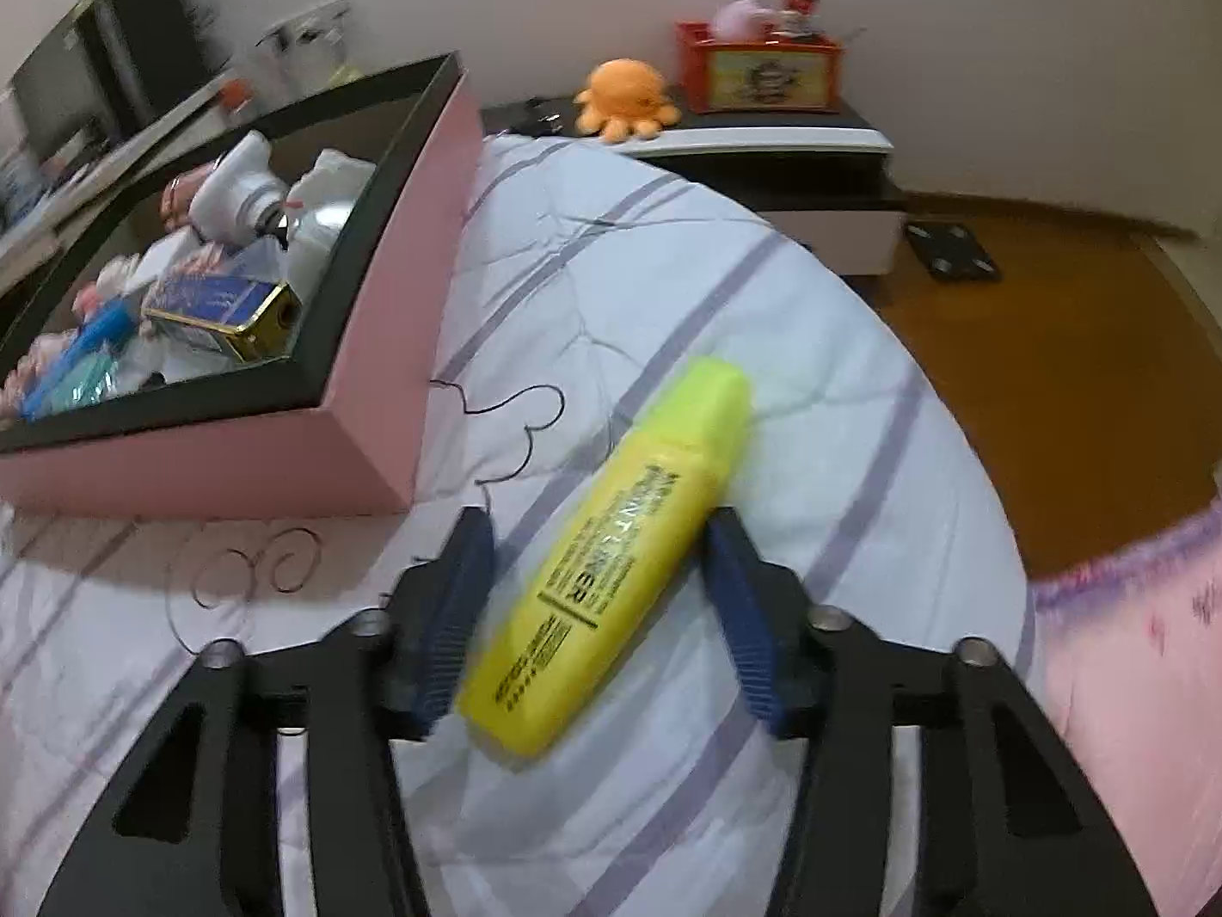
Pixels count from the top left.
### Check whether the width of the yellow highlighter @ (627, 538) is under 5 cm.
Yep

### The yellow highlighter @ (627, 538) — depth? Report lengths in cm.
10.4 cm

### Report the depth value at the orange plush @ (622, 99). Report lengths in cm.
87.8 cm

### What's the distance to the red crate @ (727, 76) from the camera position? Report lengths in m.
0.909 m

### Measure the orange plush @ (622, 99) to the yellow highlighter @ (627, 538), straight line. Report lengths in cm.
96.0 cm

